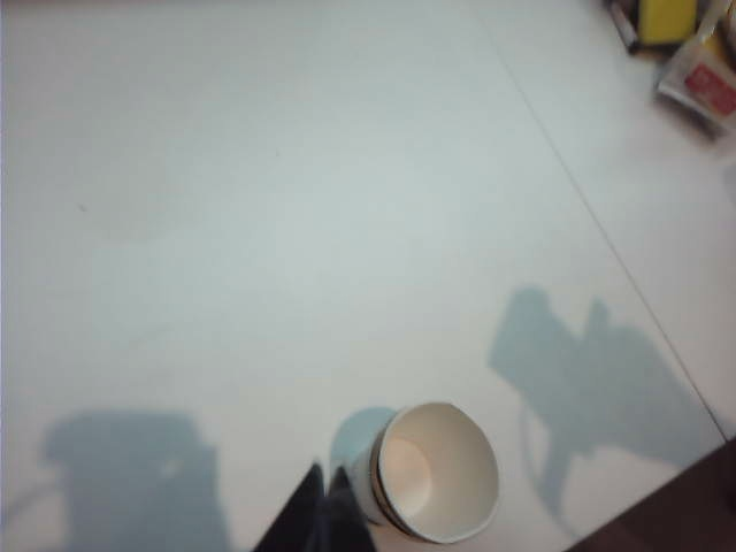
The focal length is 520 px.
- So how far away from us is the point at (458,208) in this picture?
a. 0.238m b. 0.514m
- b
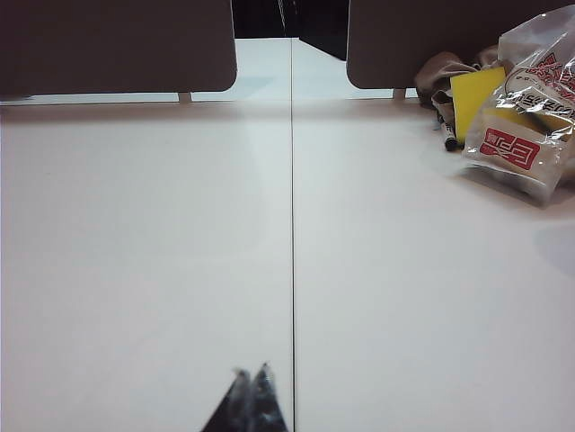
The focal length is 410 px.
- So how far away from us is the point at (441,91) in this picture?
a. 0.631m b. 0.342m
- a
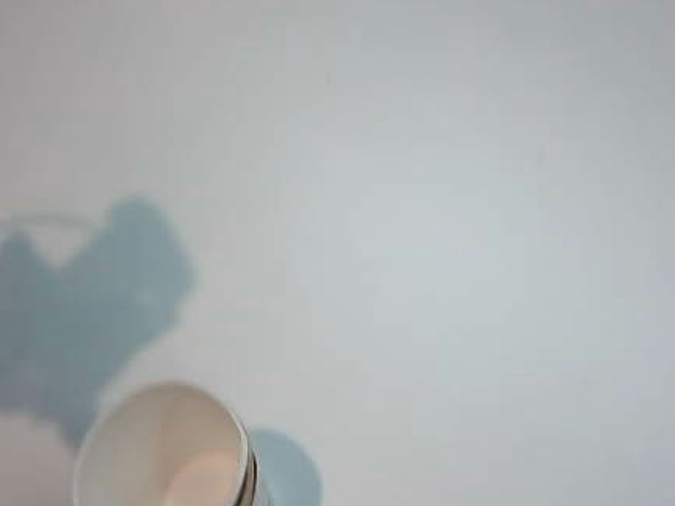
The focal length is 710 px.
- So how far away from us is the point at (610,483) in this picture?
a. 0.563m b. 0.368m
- b
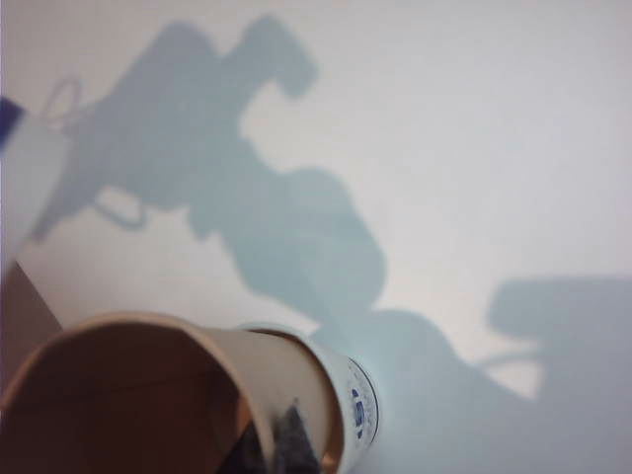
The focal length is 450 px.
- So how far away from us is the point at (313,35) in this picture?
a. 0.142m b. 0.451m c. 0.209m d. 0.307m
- d
